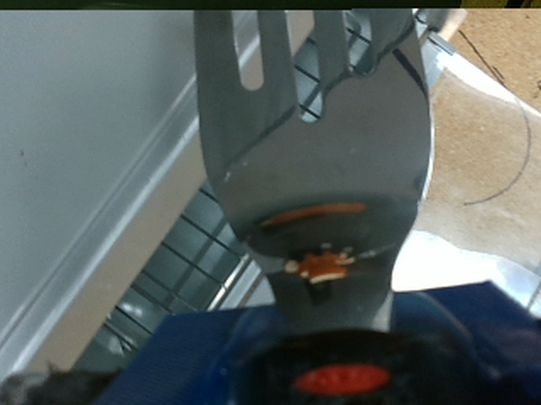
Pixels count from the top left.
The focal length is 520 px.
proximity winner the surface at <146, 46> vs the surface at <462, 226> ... The surface at <146, 46>.
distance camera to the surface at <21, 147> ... 17.6 cm.
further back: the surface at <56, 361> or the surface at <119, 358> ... The surface at <119, 358>.
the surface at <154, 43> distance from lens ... 18.1 cm.
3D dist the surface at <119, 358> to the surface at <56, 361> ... 8.8 cm.
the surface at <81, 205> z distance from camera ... 17.1 cm.
